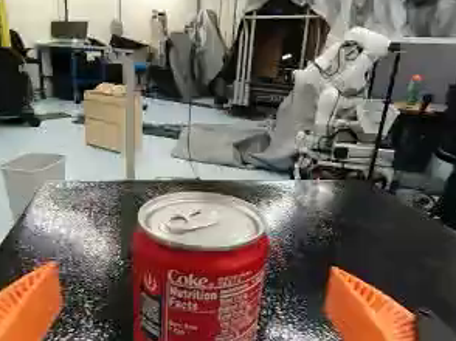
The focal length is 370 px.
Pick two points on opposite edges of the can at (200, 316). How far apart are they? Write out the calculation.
Real size ≈ 5.2 cm
Edge pixels: (134, 316), (258, 316)
Size in the image = 258 − 134 = 124 px
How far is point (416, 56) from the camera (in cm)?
300.2
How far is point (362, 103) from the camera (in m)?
2.492
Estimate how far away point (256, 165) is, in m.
3.425
